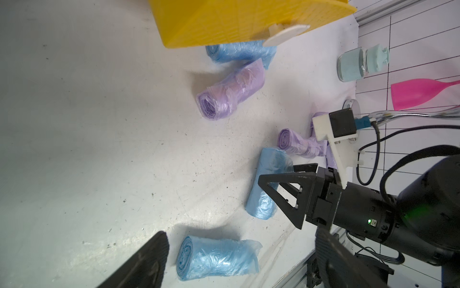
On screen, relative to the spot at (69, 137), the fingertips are lower.
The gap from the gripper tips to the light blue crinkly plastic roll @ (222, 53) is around 0.181 m.
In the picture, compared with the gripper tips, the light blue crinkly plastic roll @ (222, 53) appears higher.
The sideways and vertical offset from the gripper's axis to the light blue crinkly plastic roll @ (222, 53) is 0.017 m left and 0.092 m up.
